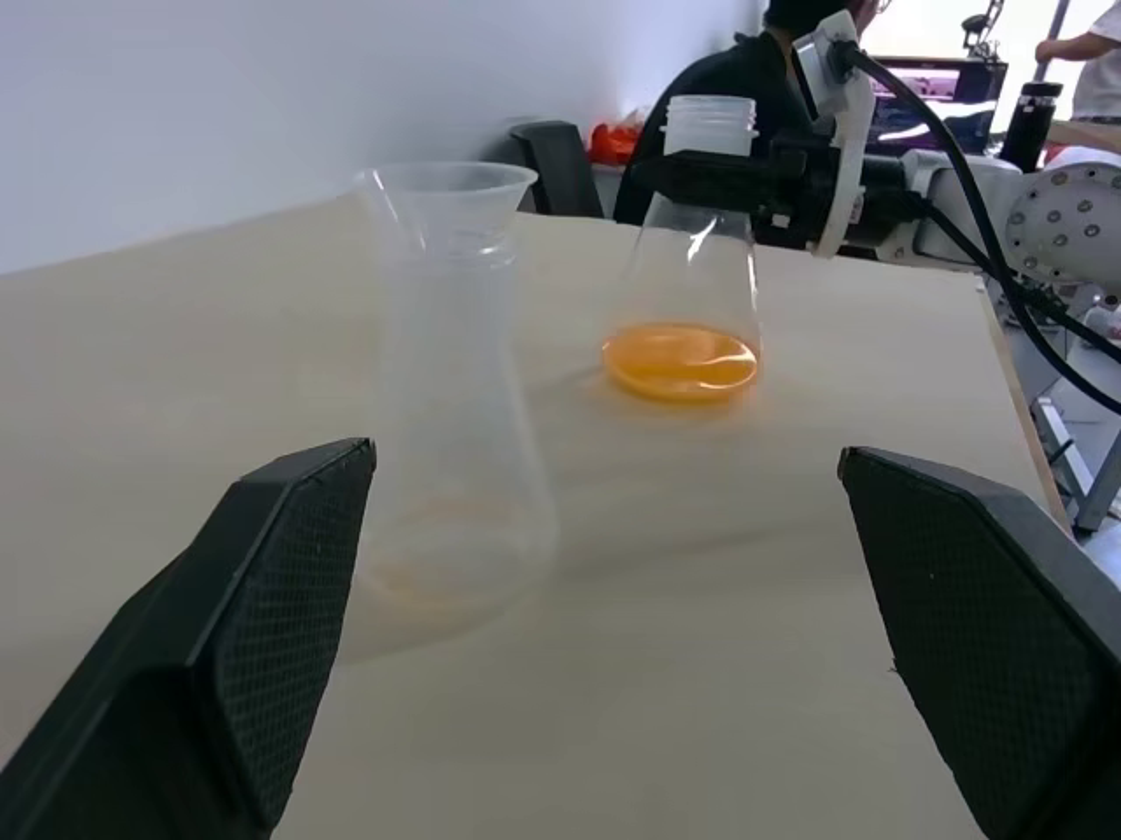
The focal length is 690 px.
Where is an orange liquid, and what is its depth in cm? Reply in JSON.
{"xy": [675, 363], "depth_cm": 37.7}
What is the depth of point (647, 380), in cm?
38.0
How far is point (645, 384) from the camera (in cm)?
38.1
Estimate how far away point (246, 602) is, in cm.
6.2
